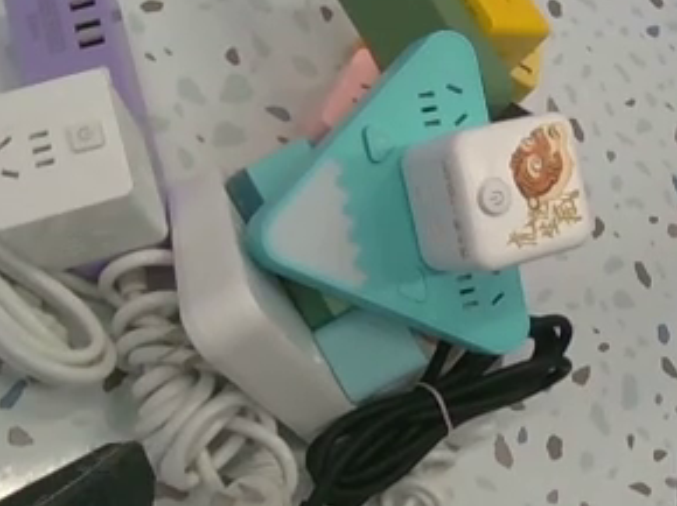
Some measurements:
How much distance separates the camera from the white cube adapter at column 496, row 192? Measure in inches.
13.9
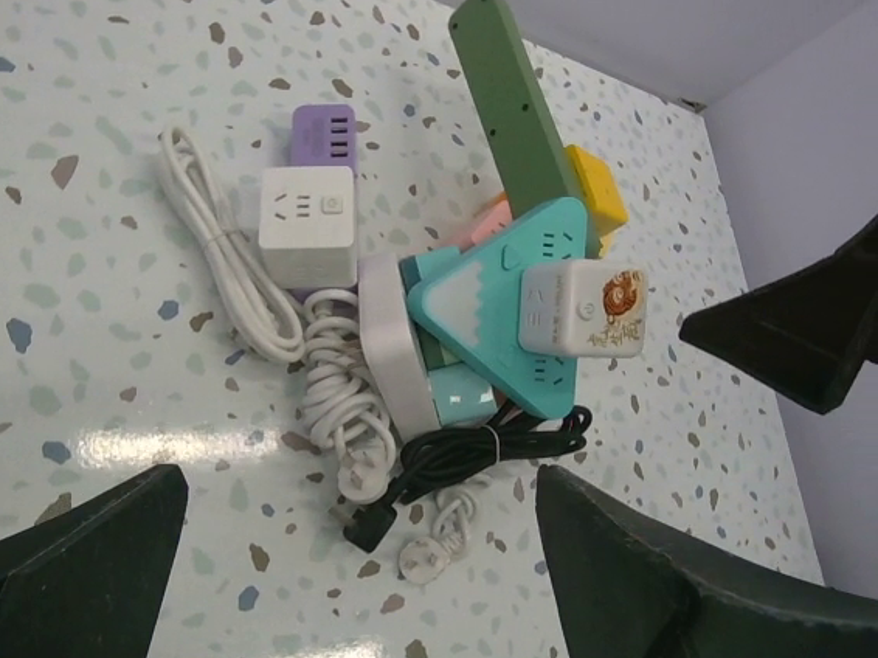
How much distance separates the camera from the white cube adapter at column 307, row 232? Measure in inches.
14.7
